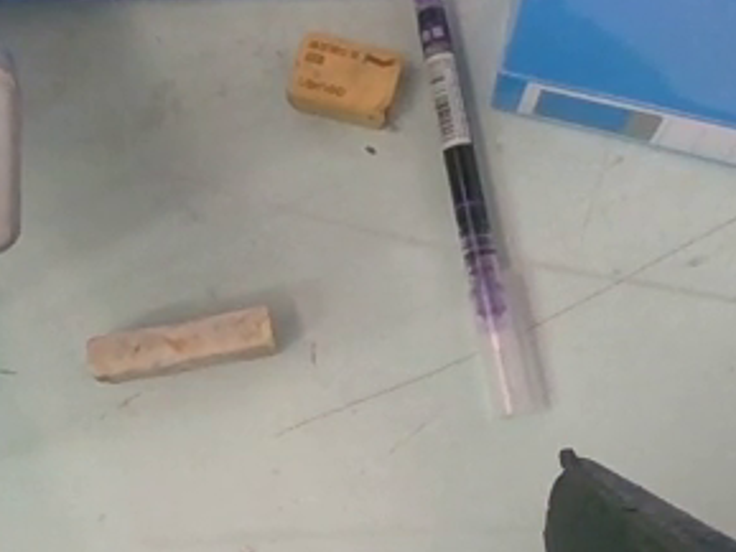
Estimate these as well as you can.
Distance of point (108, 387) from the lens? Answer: 0.329 m.
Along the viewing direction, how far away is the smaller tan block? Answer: 0.342 m.
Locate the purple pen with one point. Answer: (469, 192)
